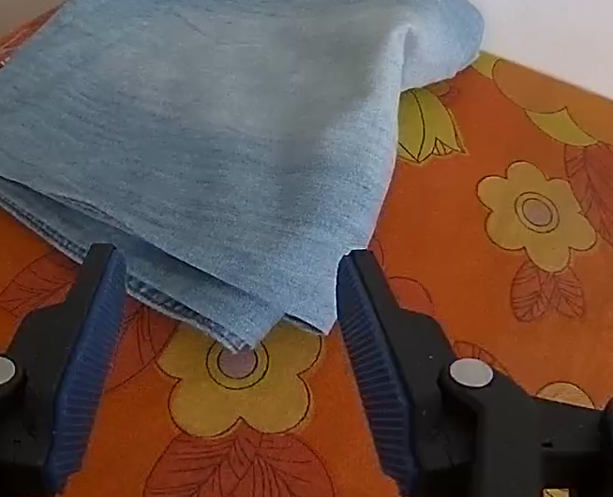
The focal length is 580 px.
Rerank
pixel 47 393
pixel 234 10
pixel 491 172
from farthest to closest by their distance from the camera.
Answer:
pixel 234 10 → pixel 491 172 → pixel 47 393

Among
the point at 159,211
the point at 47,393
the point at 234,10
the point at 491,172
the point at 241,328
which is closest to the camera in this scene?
the point at 47,393

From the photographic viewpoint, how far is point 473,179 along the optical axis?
30.8 centimetres

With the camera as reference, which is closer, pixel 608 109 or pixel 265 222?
pixel 265 222

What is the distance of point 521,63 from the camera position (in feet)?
1.22

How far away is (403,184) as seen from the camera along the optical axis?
30.4 cm

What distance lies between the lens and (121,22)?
0.33m

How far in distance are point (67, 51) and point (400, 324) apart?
0.30 meters

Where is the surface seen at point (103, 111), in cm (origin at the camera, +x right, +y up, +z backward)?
(-10.8, 7.1, -28.8)

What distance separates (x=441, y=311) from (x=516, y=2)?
21.8cm

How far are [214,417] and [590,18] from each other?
31.7 centimetres

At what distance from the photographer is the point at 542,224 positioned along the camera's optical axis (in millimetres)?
289

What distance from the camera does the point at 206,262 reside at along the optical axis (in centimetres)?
23.4

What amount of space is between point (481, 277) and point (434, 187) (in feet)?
0.20

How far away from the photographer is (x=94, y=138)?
0.909ft

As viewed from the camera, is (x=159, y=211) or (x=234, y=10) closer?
(x=159, y=211)

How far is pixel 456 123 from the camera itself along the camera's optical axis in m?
0.33

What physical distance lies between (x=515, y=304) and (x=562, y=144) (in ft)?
0.40

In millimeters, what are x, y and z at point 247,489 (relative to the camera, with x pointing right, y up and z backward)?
(-19, -94, -209)

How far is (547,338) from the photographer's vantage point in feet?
0.82

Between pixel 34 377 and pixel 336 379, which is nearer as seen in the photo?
pixel 34 377

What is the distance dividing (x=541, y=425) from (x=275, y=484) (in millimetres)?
156

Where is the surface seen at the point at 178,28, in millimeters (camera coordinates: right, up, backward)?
(-77, 134, -328)
